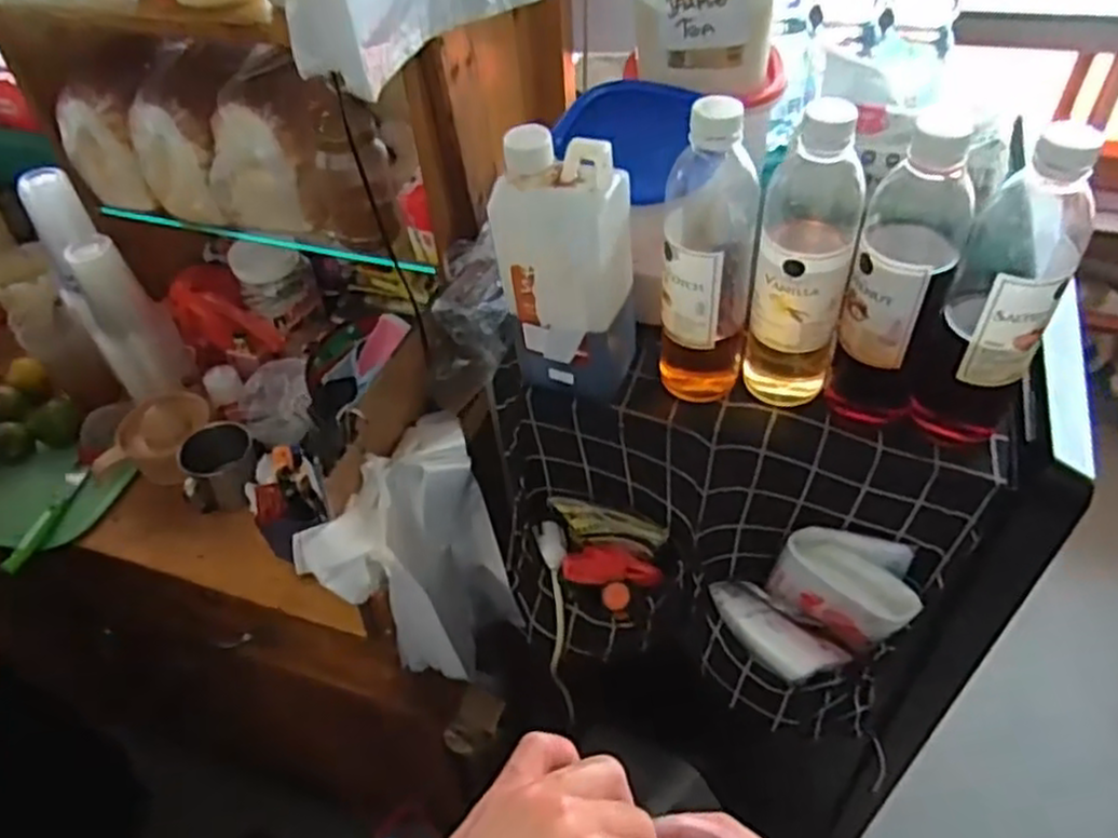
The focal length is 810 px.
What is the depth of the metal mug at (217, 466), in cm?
93.9
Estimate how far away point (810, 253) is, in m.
0.550
